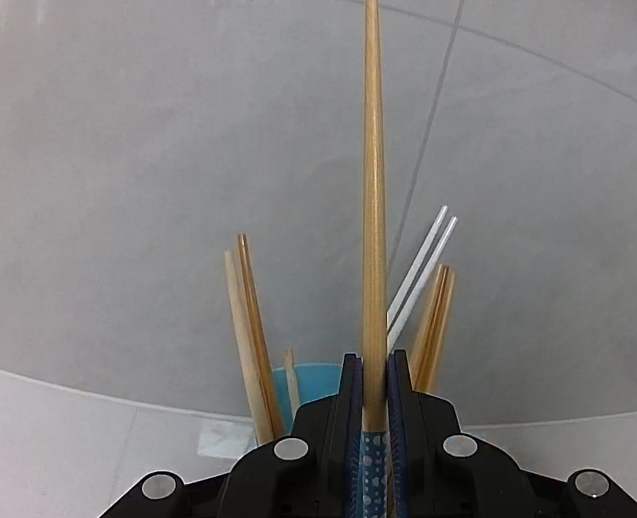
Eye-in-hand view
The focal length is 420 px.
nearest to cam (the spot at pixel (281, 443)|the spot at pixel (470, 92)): The spot at pixel (281, 443)
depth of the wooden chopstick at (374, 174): 13.6 cm
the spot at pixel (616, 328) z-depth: 33.9 cm
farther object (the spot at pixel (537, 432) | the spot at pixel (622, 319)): The spot at pixel (537, 432)
